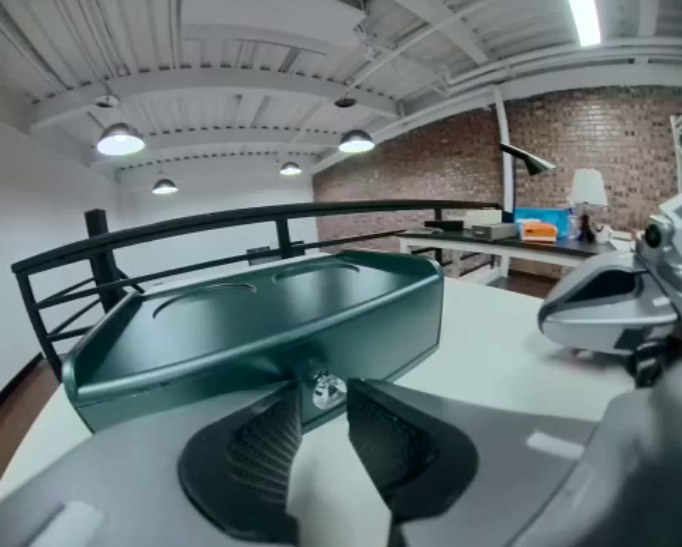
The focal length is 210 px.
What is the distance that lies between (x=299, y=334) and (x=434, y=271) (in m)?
0.143

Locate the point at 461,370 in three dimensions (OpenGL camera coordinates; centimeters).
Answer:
(11.9, -9.1, -18.4)

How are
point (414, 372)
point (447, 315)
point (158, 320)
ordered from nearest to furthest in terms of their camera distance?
point (158, 320) → point (414, 372) → point (447, 315)

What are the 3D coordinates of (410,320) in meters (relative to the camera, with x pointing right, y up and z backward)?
(0.057, -0.038, -0.168)

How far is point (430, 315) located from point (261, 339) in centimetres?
15.1

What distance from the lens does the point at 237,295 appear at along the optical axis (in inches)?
6.74

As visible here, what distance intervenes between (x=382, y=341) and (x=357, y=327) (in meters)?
0.031

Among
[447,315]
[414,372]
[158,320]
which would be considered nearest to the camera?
[158,320]

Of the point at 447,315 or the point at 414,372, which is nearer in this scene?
the point at 414,372

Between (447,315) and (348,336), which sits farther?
(447,315)

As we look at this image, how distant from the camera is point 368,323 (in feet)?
0.450

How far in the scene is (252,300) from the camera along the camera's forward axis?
15.5 centimetres

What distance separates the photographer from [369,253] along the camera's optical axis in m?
0.286

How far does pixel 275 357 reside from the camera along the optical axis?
99mm

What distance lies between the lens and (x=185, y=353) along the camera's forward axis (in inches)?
3.41

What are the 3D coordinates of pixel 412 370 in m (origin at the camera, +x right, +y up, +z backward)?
(0.068, -0.089, -0.186)

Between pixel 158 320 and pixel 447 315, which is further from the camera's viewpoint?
pixel 447 315

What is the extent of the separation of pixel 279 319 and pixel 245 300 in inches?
2.08

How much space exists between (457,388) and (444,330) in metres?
0.096

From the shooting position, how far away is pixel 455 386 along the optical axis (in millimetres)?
165

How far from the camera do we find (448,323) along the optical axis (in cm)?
26.8

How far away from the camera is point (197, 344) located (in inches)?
3.72

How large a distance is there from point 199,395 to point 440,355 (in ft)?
0.702
